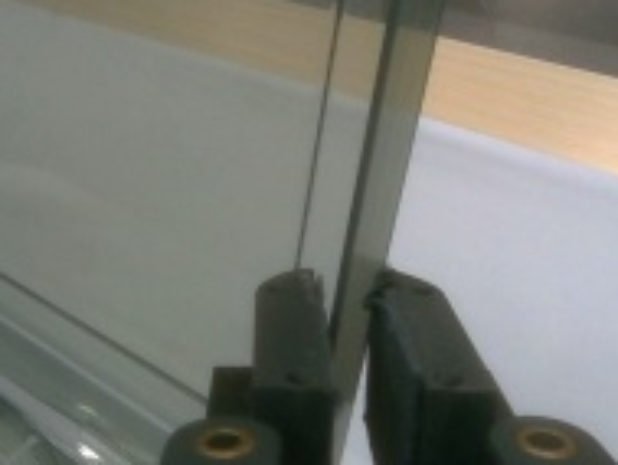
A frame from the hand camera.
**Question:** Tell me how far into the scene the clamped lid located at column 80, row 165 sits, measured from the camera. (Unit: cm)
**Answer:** roughly 12.7 cm

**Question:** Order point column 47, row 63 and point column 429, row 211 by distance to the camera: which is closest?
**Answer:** point column 47, row 63

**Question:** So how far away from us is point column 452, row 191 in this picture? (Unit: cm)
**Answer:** roughly 24.0 cm

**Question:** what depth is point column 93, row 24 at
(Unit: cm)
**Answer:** roughly 11.7 cm

